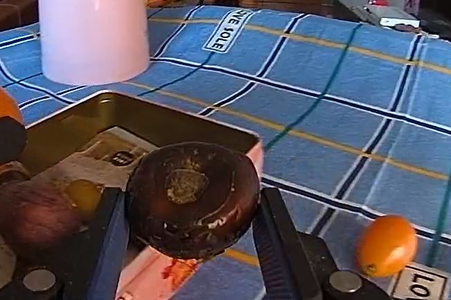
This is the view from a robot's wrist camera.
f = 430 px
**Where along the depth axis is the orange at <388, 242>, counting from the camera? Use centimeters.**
20.8 cm

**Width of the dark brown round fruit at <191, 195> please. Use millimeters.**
35 mm

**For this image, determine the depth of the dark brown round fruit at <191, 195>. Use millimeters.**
109 mm

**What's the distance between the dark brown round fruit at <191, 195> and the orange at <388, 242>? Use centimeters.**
15.9 cm

